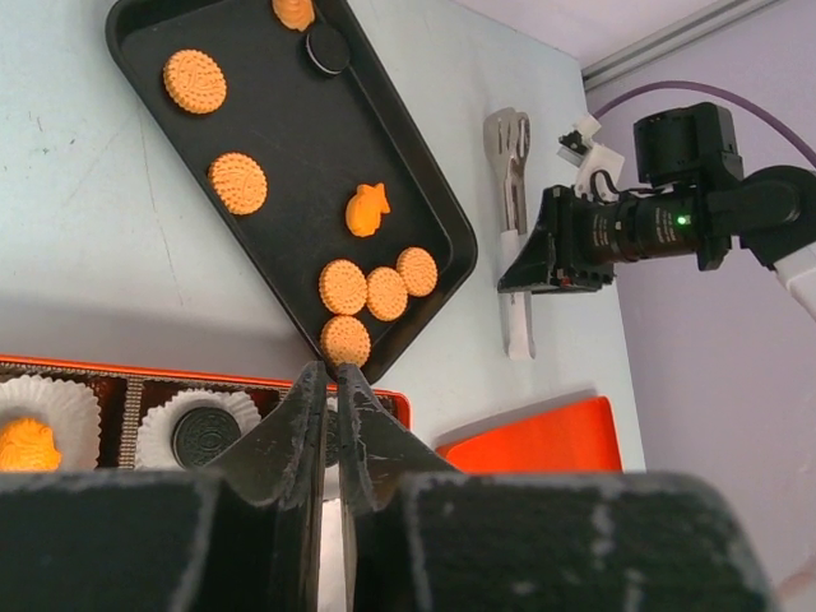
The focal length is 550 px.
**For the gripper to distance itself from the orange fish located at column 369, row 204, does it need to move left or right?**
left

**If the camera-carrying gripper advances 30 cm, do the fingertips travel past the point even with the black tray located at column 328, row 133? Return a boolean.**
false

